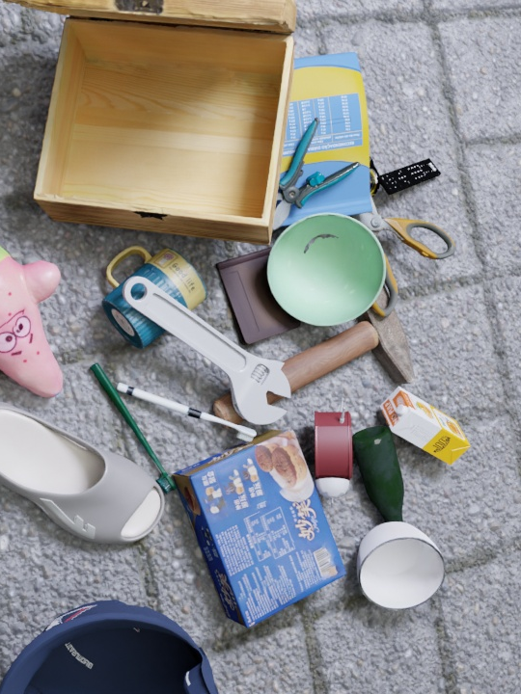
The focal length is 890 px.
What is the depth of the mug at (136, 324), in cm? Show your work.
Edge pixels: (109, 321), (185, 259)
Physical span parallel to the image plane ≈ 12.1 cm
Apparent span = √((185 − 109)² + (321 − 259)²) = 98 px
Distance from the camera = focal length × physical span / apparent span = 890 × 12.1 / 98 = 109.9 cm
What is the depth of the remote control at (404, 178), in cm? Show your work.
Edge pixels: (379, 186), (437, 168)
Physical span parallel to the image plane ≈ 8.7 cm
Apparent span = √((437 − 379)² + (186 − 168)²) = 61 px
Distance from the camera = focal length × physical span / apparent span = 890 × 8.7 / 61 = 126.9 cm
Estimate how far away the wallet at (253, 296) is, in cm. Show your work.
Edge pixels: (242, 255), (270, 338)
Physical span parallel to the image plane ≈ 11.7 cm
Apparent span = √((270 − 242)² + (338 − 255)²) = 88 px
Distance from the camera = focal length × physical span / apparent span = 890 × 11.7 / 88 = 118.3 cm
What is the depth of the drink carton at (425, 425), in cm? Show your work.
Edge pixels: (383, 402), (465, 452)
Physical span parallel to the image plane ≈ 13.3 cm
Apparent span = √((465 − 383)² + (452 − 402)²) = 96 px
Distance from the camera = focal length × physical span / apparent span = 890 × 13.3 / 96 = 123.3 cm
